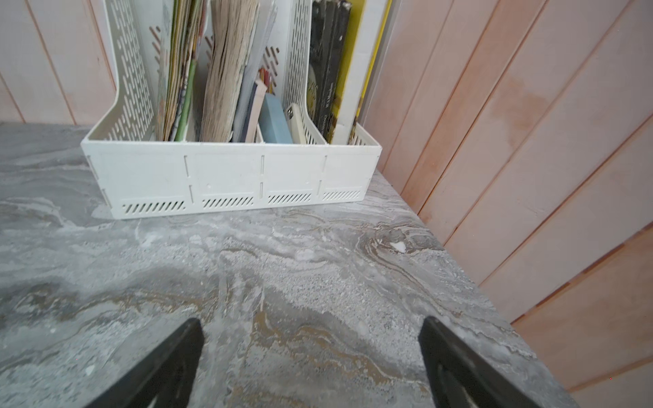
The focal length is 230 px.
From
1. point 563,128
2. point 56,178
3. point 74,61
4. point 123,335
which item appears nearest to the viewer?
point 123,335

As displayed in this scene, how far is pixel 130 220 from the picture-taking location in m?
0.27

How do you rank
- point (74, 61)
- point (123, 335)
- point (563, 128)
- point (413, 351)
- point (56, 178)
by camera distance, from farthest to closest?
point (74, 61), point (56, 178), point (563, 128), point (413, 351), point (123, 335)

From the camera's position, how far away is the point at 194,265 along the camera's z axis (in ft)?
0.78

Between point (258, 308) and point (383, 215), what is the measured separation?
223 millimetres

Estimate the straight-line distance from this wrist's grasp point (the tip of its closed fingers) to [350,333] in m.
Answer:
0.14

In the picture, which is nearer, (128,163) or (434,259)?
(128,163)

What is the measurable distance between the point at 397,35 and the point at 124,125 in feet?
1.55

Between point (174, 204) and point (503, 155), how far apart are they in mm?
406

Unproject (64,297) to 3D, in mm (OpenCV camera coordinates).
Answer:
(-212, 77, 194)

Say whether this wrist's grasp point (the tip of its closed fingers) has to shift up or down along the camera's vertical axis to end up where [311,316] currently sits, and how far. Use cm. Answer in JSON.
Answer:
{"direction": "down", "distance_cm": 5.3}

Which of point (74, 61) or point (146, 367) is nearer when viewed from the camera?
point (146, 367)

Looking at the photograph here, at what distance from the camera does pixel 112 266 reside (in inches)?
8.72

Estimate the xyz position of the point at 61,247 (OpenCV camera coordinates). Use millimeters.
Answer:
(-250, 43, 226)

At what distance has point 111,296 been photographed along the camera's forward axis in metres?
0.20

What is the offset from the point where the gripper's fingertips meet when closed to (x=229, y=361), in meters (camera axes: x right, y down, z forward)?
(-0.067, 0.068, 0.087)

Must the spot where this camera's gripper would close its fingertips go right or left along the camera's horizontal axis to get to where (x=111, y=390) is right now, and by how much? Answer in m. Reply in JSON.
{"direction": "left", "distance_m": 0.056}

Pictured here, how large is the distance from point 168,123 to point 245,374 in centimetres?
23.6

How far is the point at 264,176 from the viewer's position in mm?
279

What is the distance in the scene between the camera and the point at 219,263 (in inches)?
9.62

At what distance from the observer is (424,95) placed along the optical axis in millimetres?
395

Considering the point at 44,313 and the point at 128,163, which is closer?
the point at 44,313

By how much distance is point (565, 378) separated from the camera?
225mm

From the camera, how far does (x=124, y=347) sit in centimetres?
17.6

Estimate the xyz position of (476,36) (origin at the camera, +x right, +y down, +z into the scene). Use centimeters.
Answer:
(22.8, -21.5, 31.7)

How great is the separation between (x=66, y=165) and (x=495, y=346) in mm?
563

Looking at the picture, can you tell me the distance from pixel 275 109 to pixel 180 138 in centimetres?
13.3
